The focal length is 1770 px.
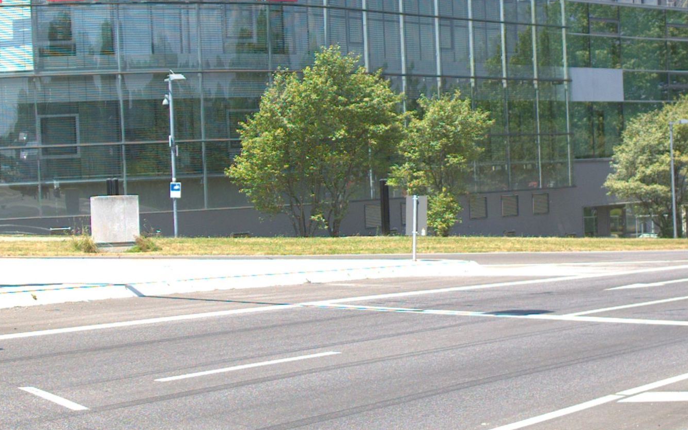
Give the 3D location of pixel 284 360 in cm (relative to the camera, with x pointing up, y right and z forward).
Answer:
(-134, -55, 1649)

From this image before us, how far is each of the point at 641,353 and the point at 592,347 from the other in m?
0.70

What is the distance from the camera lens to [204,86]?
184ft

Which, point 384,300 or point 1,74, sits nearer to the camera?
point 384,300

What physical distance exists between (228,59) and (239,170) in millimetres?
5853

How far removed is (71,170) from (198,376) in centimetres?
4059

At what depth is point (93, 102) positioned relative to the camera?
5510 cm

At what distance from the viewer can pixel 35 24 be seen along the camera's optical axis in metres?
54.3

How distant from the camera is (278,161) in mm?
51026

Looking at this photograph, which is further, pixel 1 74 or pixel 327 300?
pixel 1 74

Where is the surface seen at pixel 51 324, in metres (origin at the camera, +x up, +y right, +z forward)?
(-1.22, -3.28, 19.74)

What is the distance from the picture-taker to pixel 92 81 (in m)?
55.0

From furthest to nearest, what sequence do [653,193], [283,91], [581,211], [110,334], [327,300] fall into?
[581,211]
[653,193]
[283,91]
[327,300]
[110,334]

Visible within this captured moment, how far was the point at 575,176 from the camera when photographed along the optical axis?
73199 mm

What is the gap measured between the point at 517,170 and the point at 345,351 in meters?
53.1

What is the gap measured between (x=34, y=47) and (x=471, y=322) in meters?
35.7

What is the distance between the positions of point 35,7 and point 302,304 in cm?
3266

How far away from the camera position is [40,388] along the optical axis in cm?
1381

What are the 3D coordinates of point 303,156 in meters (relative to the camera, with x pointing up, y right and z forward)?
(1.70, -1.19, 51.88)

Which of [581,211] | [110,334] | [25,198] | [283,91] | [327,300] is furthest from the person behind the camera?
[581,211]

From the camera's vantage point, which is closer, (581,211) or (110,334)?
(110,334)

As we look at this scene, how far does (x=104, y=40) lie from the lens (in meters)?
54.9

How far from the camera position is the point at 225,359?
1635cm
